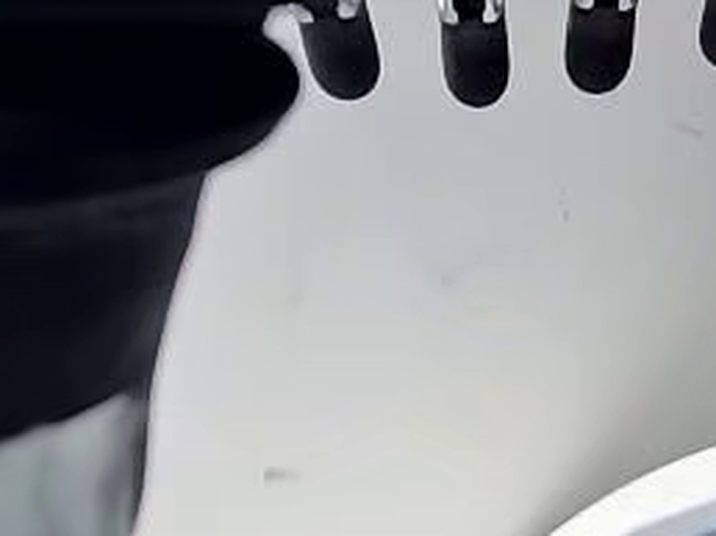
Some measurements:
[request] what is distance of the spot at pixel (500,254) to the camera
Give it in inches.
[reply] Estimated at 20.6 inches.
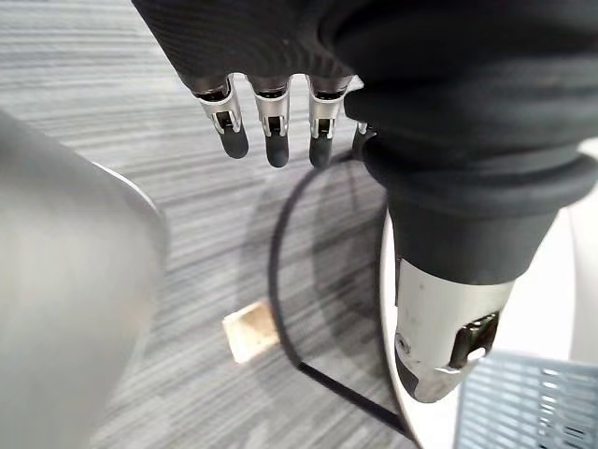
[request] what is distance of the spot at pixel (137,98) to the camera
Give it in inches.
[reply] Estimated at 20.7 inches.
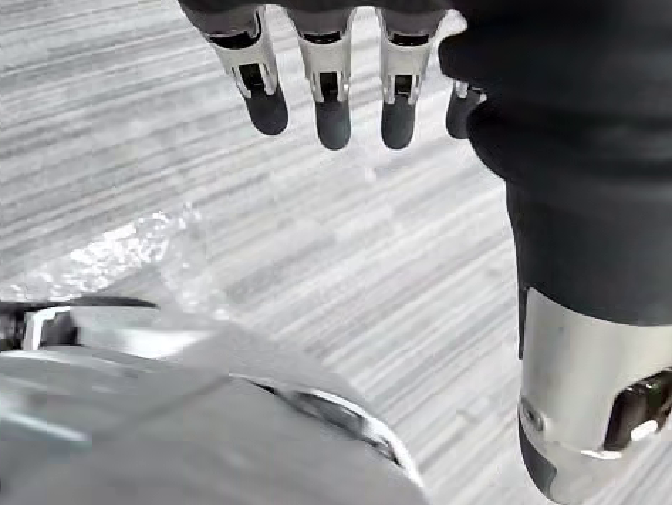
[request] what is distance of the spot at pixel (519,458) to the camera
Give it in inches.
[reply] Estimated at 28.8 inches.
